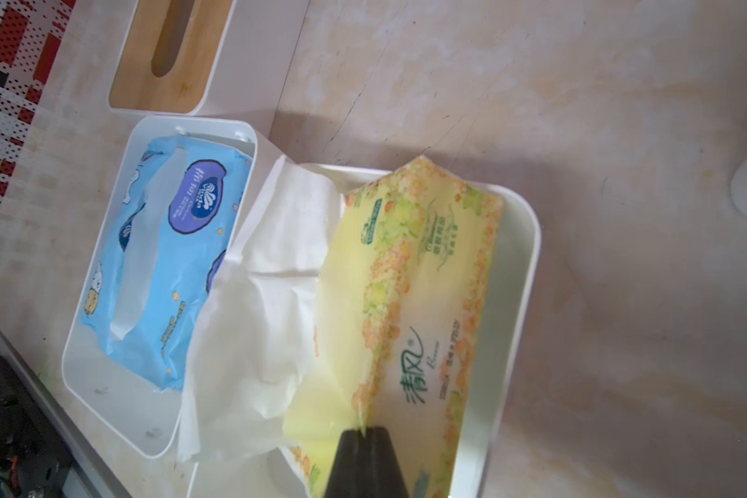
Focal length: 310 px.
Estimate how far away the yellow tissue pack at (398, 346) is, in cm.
10.2
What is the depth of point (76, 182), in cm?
36.0
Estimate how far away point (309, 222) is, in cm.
13.5
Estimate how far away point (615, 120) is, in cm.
15.6
